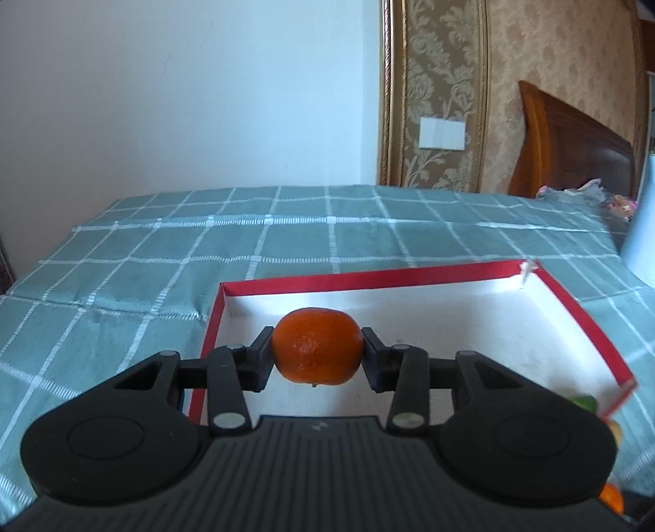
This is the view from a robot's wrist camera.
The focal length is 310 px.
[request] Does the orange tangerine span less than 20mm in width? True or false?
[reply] False.
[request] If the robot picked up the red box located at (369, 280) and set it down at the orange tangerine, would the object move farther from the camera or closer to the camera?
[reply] Closer.
